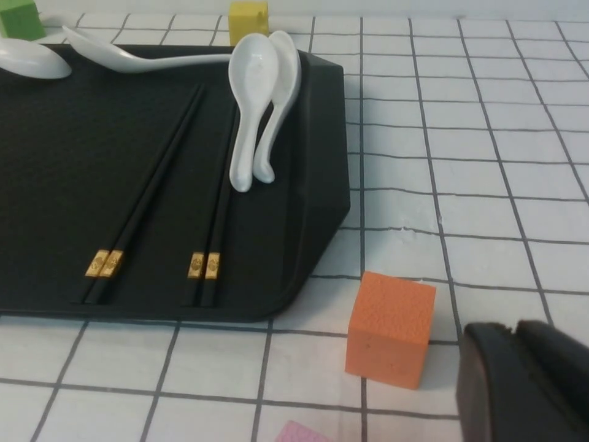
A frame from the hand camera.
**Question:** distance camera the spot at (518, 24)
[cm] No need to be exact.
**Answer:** Around 54 cm

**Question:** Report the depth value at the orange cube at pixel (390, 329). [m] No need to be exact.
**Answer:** Around 0.23 m

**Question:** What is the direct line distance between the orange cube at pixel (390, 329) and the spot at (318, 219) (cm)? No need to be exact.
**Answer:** Around 8 cm

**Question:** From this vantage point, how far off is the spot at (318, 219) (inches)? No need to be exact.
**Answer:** Around 12 in

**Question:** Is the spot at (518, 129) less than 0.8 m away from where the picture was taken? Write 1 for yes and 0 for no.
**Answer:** 1

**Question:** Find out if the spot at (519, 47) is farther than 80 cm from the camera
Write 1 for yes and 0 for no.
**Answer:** 0

